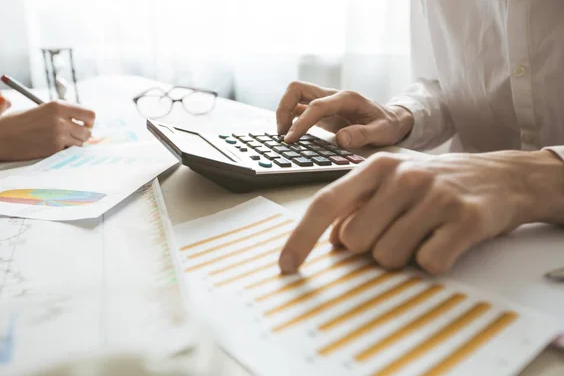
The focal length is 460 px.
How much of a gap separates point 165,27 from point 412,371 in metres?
1.53

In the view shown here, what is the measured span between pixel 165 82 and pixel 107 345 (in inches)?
57.2

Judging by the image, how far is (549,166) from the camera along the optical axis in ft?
1.23

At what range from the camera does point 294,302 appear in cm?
27

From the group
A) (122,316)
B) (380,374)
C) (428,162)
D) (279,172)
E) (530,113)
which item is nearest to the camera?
(380,374)

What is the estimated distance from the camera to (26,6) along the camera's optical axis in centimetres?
144

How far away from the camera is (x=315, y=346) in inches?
8.9

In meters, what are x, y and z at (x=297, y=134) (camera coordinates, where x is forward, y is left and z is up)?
(0.57, -0.02, 0.07)

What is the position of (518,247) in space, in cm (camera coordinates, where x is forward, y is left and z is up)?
(33, -17, -4)

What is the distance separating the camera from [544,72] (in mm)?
648

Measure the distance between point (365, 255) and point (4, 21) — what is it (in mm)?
1554

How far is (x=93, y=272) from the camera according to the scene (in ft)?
1.02

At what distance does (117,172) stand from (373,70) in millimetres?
924

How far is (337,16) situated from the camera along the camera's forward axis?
1321 mm

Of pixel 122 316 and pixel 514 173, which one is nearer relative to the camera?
pixel 122 316

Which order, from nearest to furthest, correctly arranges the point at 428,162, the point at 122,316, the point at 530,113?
the point at 122,316
the point at 428,162
the point at 530,113

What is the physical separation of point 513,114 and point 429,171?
508mm

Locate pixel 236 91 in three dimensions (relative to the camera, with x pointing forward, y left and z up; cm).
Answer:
(166, 16, 35)

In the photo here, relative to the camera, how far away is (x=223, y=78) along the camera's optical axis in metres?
1.64

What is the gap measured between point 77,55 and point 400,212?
59.1 inches

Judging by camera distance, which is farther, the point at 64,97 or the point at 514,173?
the point at 64,97

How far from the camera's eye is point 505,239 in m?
0.34

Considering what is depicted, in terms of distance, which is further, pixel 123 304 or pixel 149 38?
pixel 149 38
